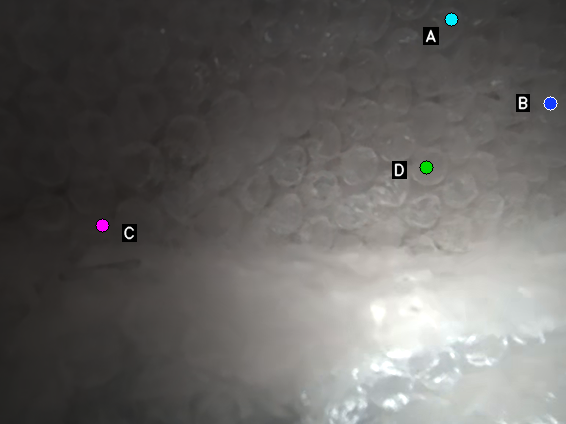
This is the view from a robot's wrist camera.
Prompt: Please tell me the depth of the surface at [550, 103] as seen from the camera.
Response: Roughly 147 millimetres

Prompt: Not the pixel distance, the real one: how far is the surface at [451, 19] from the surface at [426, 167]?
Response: Roughly 32 millimetres

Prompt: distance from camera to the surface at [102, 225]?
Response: Roughly 106 millimetres

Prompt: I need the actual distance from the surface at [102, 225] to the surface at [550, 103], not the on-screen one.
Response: Roughly 117 millimetres

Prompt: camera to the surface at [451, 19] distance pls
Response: Roughly 123 millimetres

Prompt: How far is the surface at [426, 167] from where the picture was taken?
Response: Roughly 133 millimetres

